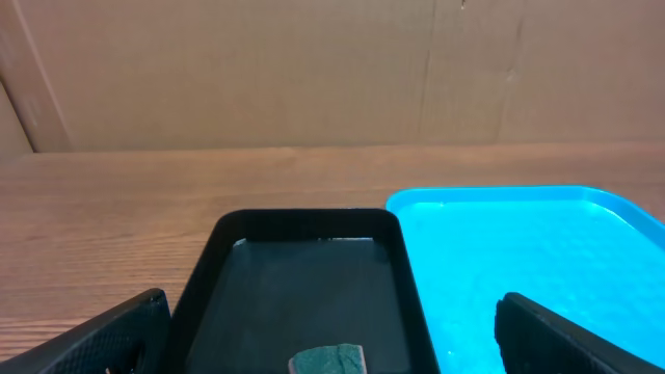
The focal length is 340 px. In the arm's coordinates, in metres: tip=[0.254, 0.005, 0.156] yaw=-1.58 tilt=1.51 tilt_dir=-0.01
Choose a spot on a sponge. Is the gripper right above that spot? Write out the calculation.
Sponge: at (336, 358)
Where the gripper would land: below the image
Error right in the image ≈ 0.002 m
Error up in the image ≈ 0.074 m
Image right, in the arm's axes = (cos(yaw), sin(yaw)) = (cos(-1.58), sin(-1.58)) = (-0.009, -1.000)
Image up, in the arm's axes = (-sin(yaw), cos(yaw)) = (1.000, -0.009)
Move = error right * image right + error up * image up = 0.002 * (-0.009, -1.000) + 0.074 * (1.000, -0.009) = (0.074, -0.003) m
Target = tip + move = (0.254, 0.005) + (0.074, -0.003) = (0.328, 0.002) m
Length of the move = sqrt(0.074^2 + (-0.003)^2) = 0.074 m
Lined up (within 0.02 m)? 0.074 >= 0.02, so no
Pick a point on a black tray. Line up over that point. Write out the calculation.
Black tray: at (301, 285)
Where the gripper would land: below the image
Error right in the image ≈ -0.030 m
Error up in the image ≈ 0.164 m
Image right, in the arm's axes = (cos(yaw), sin(yaw)) = (cos(-1.58), sin(-1.58)) = (-0.009, -1.000)
Image up, in the arm's axes = (-sin(yaw), cos(yaw)) = (1.000, -0.009)
Move = error right * image right + error up * image up = -0.030 * (-0.009, -1.000) + 0.164 * (1.000, -0.009) = (0.164, 0.029) m
Target = tip + move = (0.254, 0.005) + (0.164, 0.029) = (0.418, 0.034) m
Length of the move = sqrt(0.164^2 + 0.029^2) = 0.167 m
Lined up already (within 0.02 m)? 0.167 >= 0.02, so no
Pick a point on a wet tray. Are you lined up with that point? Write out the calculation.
Wet tray: at (557, 243)
Where the gripper would land: below the image
Error right in the image ≈ 0.246 m
Error up in the image ≈ 0.221 m
Image right, in the arm's axes = (cos(yaw), sin(yaw)) = (cos(-1.58), sin(-1.58)) = (-0.009, -1.000)
Image up, in the arm's axes = (-sin(yaw), cos(yaw)) = (1.000, -0.009)
Move = error right * image right + error up * image up = 0.246 * (-0.009, -1.000) + 0.221 * (1.000, -0.009) = (0.219, -0.248) m
Target = tip + move = (0.254, 0.005) + (0.219, -0.248) = (0.473, -0.243) m
Length of the move = sqrt(0.219^2 + (-0.248)^2) = 0.331 m
Lined up (within 0.02 m)? 0.331 >= 0.02, so no
